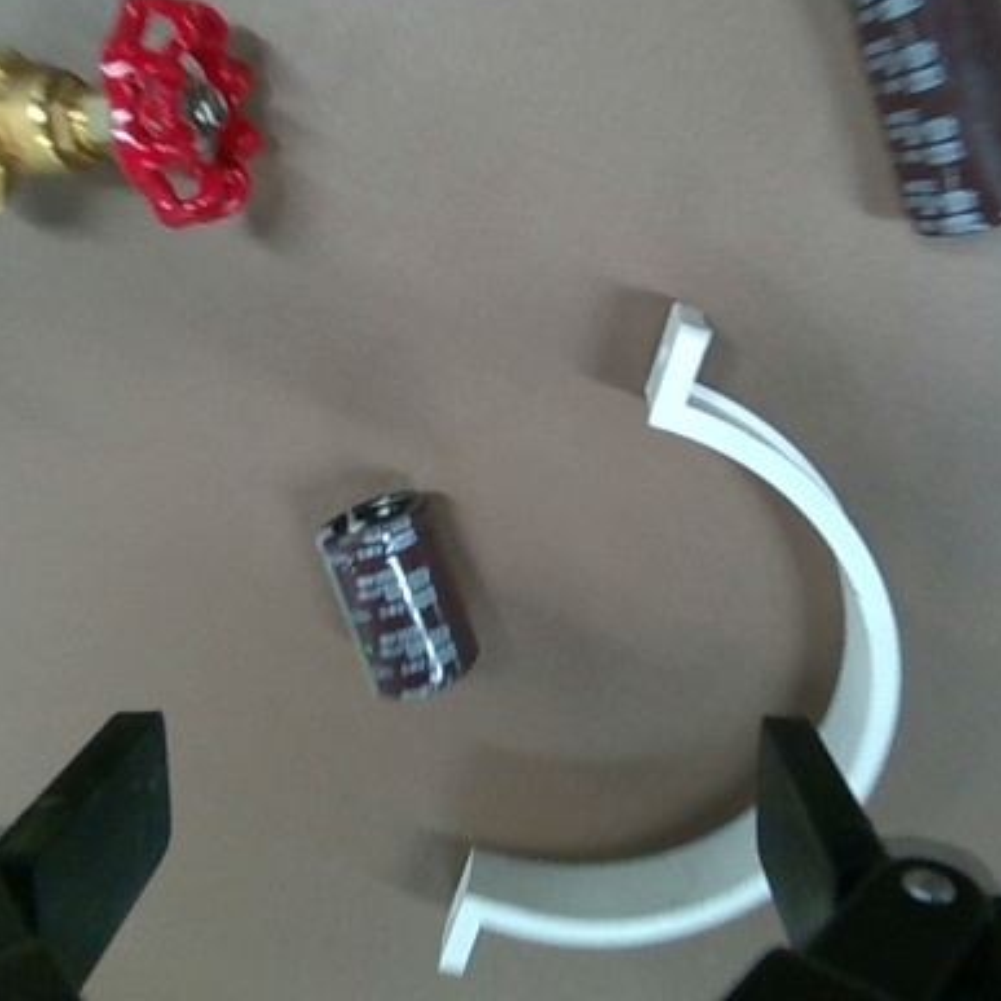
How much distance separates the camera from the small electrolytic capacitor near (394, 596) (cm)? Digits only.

25.3

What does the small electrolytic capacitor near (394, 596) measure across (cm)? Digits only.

2.8

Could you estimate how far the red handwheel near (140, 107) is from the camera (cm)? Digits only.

20.3

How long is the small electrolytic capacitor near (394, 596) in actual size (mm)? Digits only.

52

